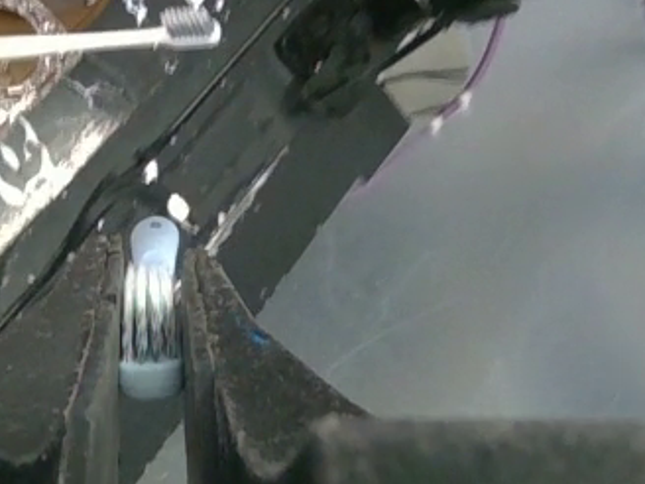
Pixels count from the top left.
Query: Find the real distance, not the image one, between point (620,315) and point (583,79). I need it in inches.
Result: About 7.8 inches.
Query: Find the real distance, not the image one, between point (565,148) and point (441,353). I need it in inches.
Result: About 8.5 inches.
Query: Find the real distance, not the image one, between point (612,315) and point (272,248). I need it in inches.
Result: About 13.3 inches.
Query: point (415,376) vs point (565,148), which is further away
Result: Point (565,148).
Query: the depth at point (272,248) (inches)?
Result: About 21.9 inches.
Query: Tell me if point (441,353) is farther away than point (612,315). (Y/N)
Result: N.
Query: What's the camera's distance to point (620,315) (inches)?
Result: About 30.1 inches.
